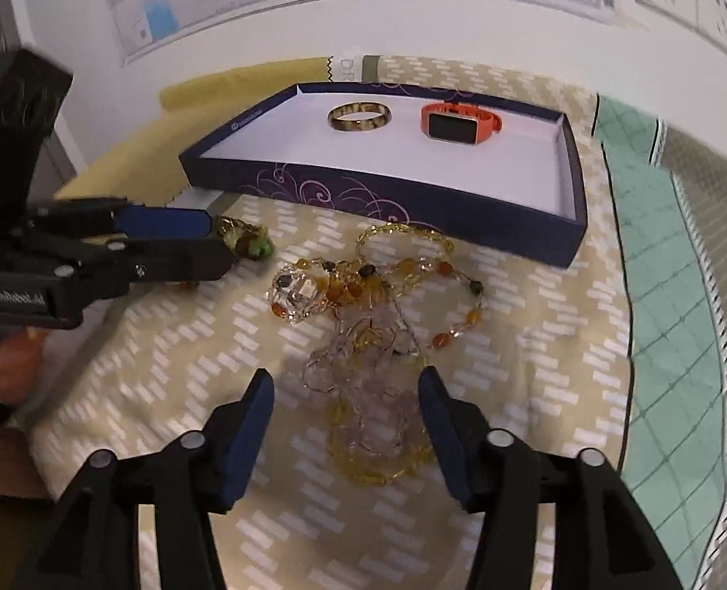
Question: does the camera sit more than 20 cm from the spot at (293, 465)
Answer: No.

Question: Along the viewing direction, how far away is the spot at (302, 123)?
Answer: Around 31.0 cm.

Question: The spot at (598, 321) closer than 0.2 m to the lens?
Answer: Yes.

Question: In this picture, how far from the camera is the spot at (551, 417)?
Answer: Around 11.4 cm.

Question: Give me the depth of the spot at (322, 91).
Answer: Around 32.8 cm.

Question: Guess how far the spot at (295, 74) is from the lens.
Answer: Around 39.7 cm.

